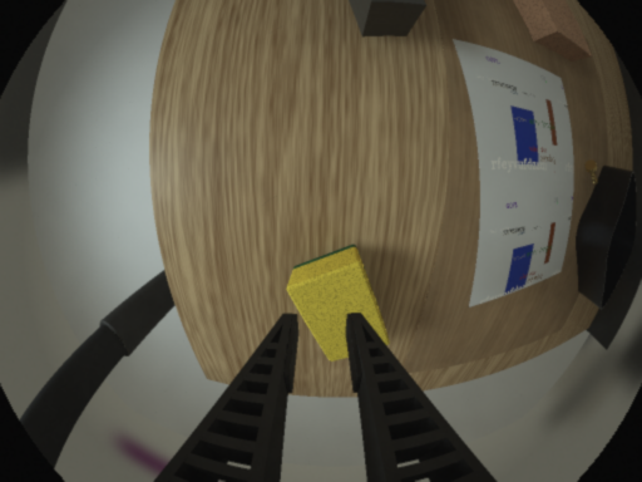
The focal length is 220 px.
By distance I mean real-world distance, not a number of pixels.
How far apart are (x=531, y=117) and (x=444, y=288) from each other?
0.23 m

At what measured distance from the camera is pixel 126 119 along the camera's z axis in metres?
0.80

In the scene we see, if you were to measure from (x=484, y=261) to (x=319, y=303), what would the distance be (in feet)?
0.61

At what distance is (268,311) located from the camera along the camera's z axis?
8.73 inches

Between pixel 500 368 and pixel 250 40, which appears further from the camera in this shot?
pixel 500 368

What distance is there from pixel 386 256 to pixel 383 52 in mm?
189

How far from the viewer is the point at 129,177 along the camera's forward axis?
925 mm

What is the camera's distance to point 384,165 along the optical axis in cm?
16.9

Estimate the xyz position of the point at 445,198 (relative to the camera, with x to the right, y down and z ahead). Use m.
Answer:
(0.114, -0.038, 0.175)

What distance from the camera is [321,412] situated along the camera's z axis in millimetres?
1536

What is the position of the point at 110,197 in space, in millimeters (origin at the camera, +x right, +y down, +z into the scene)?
(-1419, -292, 967)

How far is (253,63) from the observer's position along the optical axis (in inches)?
5.58

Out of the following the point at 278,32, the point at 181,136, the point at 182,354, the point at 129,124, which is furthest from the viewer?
the point at 182,354

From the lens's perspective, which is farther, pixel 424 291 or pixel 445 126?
pixel 424 291

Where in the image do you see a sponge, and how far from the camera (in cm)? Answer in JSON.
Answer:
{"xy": [334, 298], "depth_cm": 16.5}

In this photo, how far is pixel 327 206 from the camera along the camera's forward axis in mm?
183

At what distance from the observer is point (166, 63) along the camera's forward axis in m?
0.14

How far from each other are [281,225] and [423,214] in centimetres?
12.8
